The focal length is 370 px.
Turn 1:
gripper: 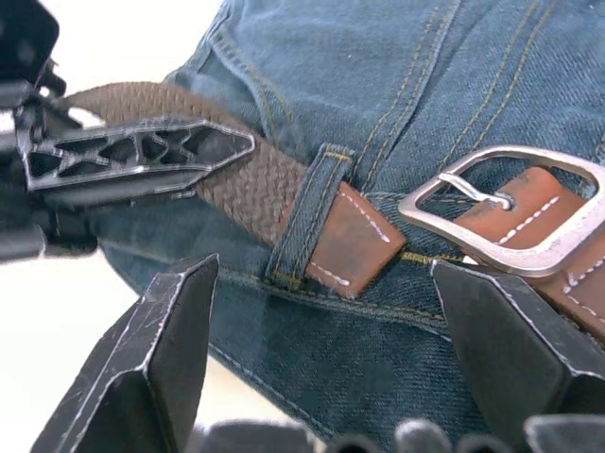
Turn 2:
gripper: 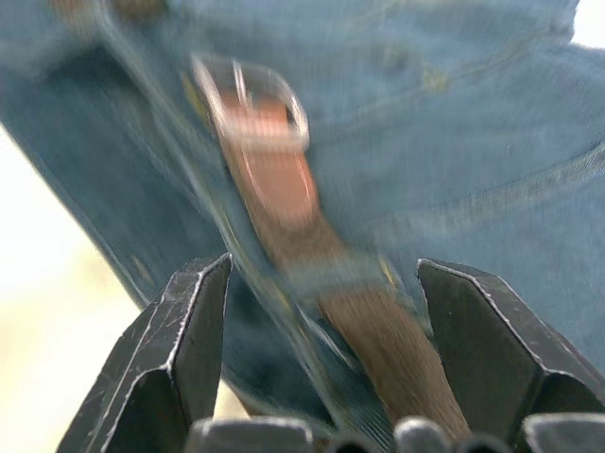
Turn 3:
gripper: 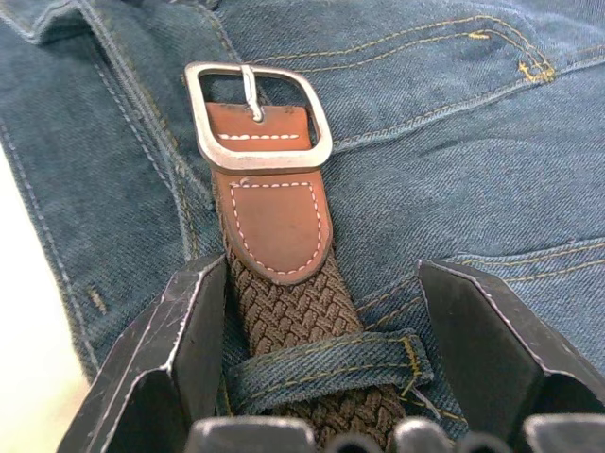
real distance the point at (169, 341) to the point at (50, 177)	3 in
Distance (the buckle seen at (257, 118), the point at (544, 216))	4 in
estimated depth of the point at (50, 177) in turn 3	4 in
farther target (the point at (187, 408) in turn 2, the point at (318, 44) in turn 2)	The point at (318, 44) in turn 2
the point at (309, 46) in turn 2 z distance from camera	8 in
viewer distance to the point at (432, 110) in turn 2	8 in
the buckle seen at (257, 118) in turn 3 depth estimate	5 in
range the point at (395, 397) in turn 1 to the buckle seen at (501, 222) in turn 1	2 in
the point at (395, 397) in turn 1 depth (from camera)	4 in
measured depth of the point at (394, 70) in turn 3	6 in
